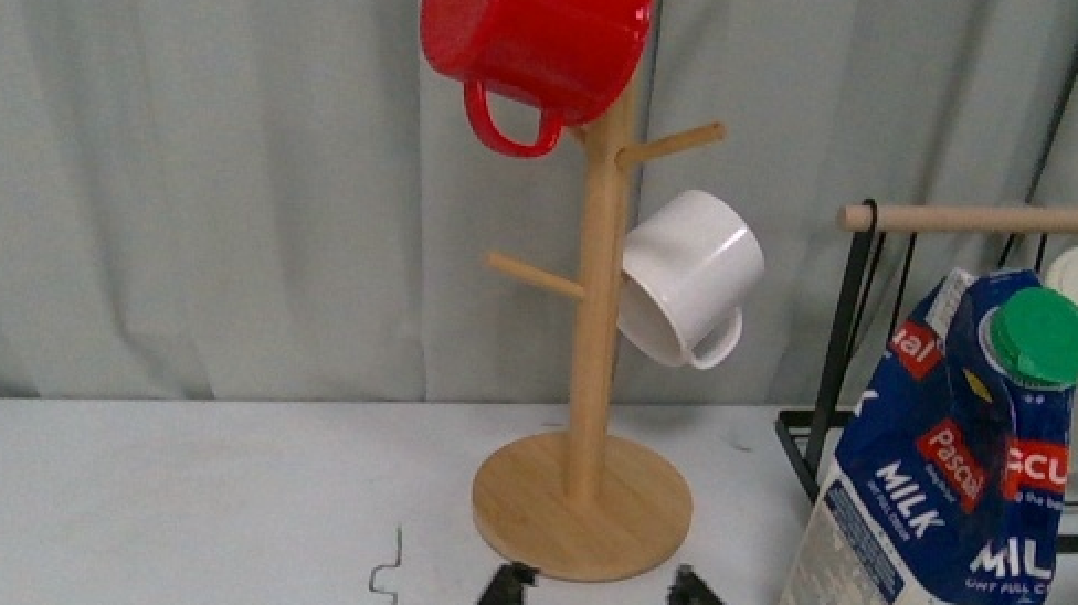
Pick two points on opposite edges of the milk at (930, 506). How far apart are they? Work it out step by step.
Real span ≈ 9.6 cm
Endpoints: (830, 469), (1057, 554)
Span in pixels = √((1057 − 830)² + (554 − 469)²) = 242 px
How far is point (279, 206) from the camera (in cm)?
50.1
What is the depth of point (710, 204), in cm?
45.5
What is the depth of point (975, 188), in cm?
51.4
